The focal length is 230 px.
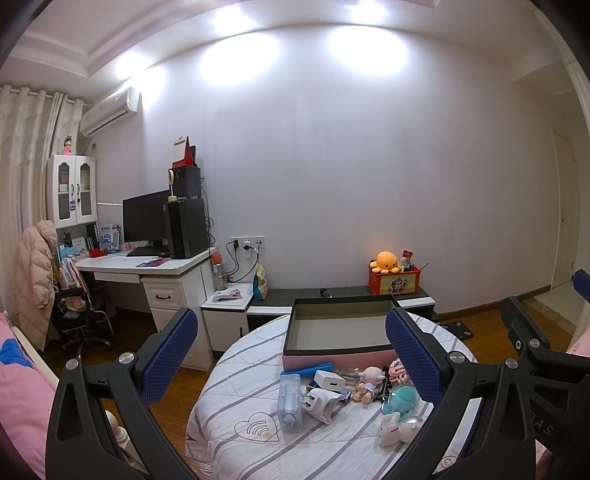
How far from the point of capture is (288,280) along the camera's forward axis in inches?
64.34

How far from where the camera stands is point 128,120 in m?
1.557

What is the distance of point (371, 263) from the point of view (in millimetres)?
1445

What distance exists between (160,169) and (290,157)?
1.078m

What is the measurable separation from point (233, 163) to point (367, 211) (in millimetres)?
997

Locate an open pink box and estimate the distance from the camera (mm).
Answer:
(341, 329), 540 mm

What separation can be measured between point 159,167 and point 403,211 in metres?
1.940

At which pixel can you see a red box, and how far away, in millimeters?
(394,283), 1346 millimeters

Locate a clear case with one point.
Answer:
(290, 401)

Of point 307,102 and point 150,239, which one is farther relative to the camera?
point 150,239

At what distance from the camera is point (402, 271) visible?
4.591ft

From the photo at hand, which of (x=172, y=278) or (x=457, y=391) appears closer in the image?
(x=457, y=391)

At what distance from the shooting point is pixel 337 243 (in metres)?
1.551

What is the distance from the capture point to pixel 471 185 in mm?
1345

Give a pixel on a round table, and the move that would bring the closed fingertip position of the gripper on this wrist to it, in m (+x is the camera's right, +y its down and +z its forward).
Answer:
(235,388), offset (-0.100, 0.235, 0.222)

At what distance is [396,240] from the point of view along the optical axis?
1.505 meters

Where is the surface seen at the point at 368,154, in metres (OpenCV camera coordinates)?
(0.544, -0.608, 1.415)

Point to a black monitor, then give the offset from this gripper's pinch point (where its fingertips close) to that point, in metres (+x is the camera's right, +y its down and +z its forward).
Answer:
[145, 216], offset (-1.114, -0.240, 1.368)

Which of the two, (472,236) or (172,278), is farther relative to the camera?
(472,236)

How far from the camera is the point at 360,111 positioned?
1.362 m

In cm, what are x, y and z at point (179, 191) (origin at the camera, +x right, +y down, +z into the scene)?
(-70.6, -32.7, 130.7)

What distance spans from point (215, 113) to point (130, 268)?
125.7 centimetres
